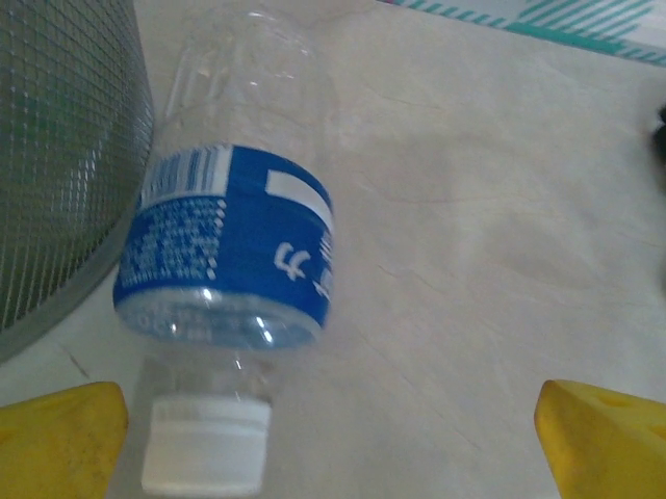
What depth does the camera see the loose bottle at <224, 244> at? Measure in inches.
Depth: 4.0 in.
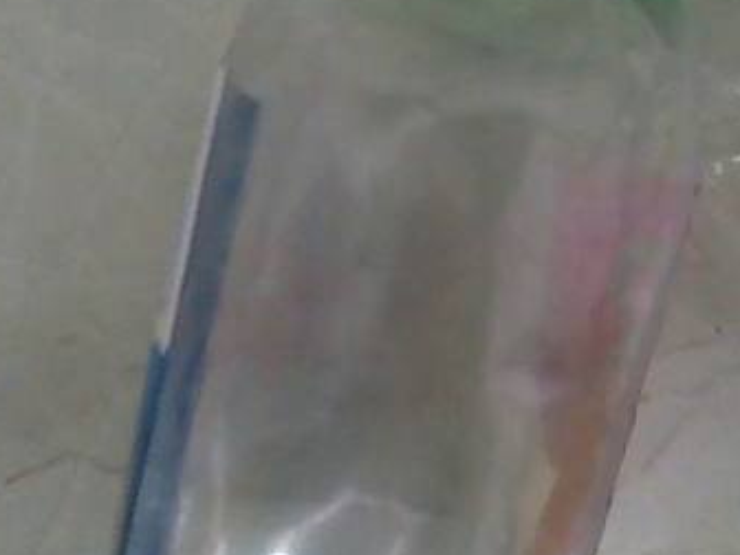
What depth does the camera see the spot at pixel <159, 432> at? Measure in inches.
Depth: 5.2 in.
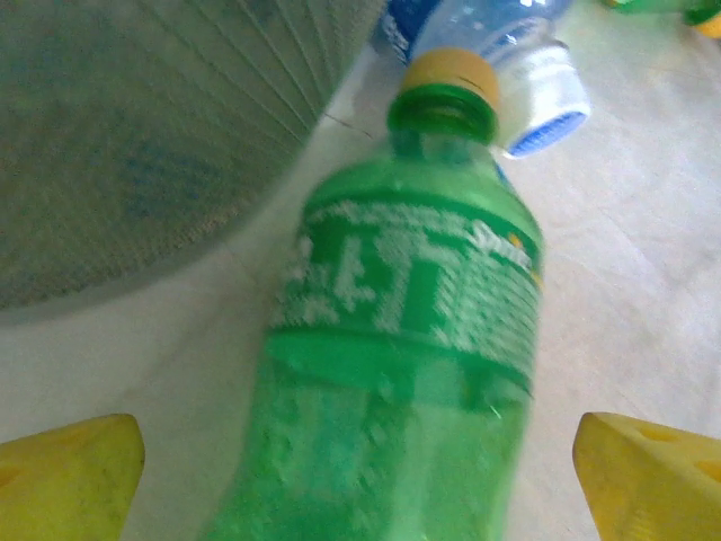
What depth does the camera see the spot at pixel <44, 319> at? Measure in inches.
Depth: 4.4 in.
